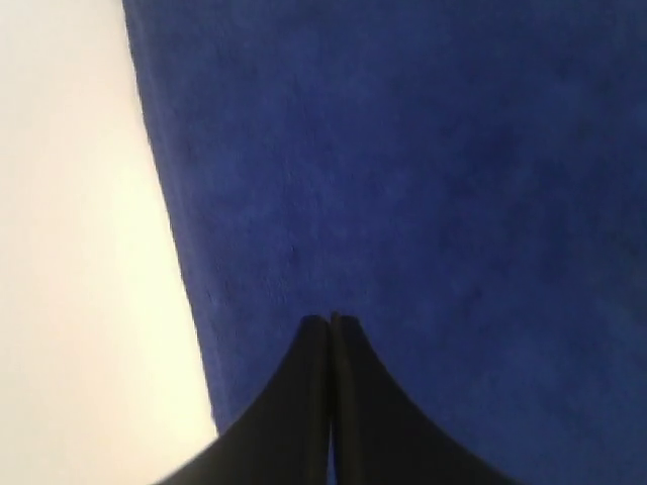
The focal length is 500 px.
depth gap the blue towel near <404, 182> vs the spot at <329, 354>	8.4cm
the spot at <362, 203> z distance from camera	18.0cm
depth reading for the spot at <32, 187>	18.6cm
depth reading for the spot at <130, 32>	18.5cm
